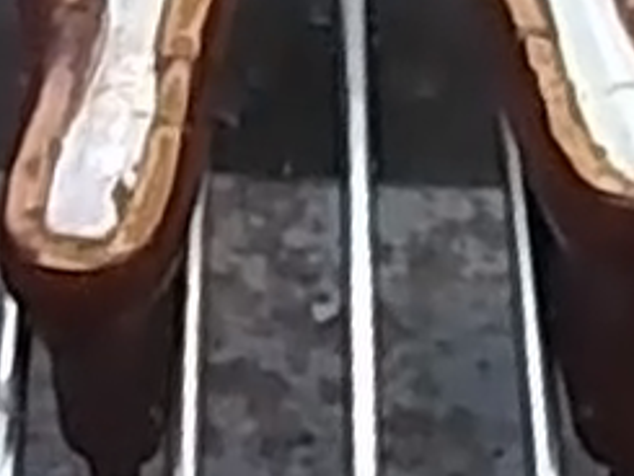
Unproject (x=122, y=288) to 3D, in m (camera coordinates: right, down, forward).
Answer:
(-0.064, 0.017, 0.640)

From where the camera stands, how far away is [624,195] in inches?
23.69

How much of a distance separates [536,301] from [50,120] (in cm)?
17.9

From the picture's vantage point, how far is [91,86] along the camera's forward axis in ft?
2.122

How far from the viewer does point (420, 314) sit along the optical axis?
862 mm

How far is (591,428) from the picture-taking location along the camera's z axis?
0.676m

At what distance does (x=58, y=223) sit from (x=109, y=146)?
0.033m

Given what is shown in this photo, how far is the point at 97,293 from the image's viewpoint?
25.14 inches

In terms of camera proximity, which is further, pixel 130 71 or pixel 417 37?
pixel 417 37

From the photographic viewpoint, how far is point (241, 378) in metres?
0.841

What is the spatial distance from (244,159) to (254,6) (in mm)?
80

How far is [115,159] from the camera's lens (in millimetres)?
629

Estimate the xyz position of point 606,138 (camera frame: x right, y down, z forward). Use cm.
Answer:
(9.1, -3.1, 61.9)

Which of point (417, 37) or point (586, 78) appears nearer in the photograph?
point (586, 78)

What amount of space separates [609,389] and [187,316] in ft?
0.467

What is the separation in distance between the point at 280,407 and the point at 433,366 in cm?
6.9

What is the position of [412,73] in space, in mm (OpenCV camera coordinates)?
(45, -77, 914)

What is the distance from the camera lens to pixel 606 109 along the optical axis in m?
0.629

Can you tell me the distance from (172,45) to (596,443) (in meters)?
0.199

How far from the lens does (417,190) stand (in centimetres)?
90.2
